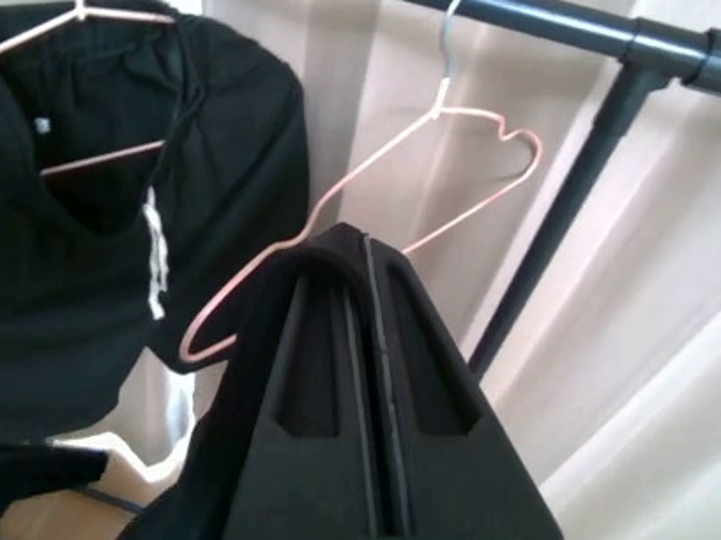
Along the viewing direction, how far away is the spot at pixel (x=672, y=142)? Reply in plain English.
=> 25.1 inches or so.
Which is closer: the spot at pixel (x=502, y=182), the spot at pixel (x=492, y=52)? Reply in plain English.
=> Pretty sure it's the spot at pixel (x=492, y=52).
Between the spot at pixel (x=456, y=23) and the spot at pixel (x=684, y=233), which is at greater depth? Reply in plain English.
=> Looks like the spot at pixel (x=684, y=233).
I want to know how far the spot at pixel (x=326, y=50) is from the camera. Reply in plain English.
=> The camera is 24.5 inches from the spot at pixel (x=326, y=50).
